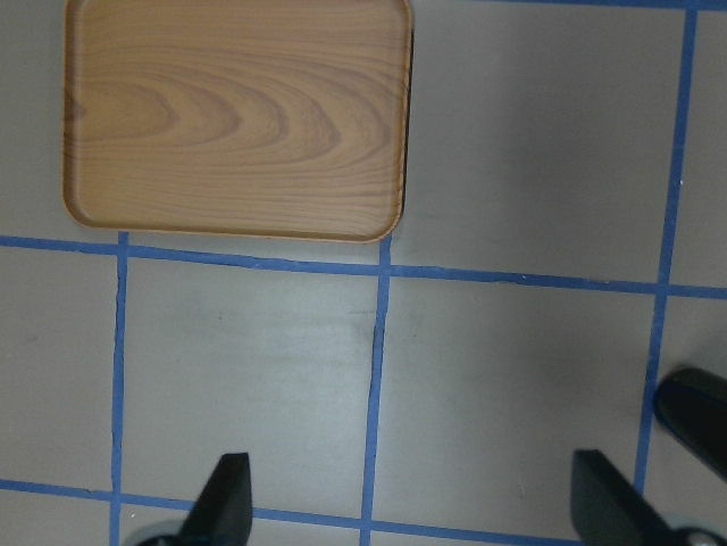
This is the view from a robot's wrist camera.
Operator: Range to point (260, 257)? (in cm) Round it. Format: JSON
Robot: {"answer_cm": 48}
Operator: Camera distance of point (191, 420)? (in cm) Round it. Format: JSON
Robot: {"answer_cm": 49}
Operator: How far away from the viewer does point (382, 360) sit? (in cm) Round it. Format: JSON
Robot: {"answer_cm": 47}
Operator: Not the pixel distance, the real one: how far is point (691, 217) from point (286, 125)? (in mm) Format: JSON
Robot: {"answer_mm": 357}
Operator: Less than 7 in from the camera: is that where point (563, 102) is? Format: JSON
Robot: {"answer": false}
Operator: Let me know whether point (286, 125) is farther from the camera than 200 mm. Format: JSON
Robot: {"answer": true}
